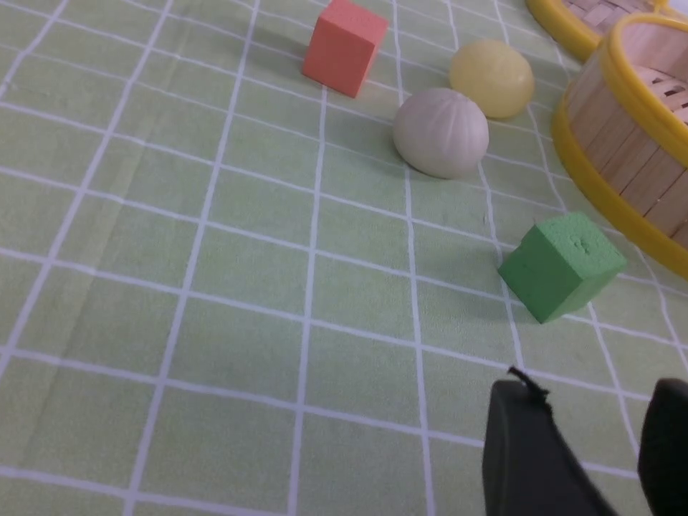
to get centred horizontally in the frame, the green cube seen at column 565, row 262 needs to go left.
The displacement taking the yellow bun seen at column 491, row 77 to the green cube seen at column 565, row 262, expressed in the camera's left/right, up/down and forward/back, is 0.6 centimetres right, 11.1 centimetres down and 10.8 centimetres back.
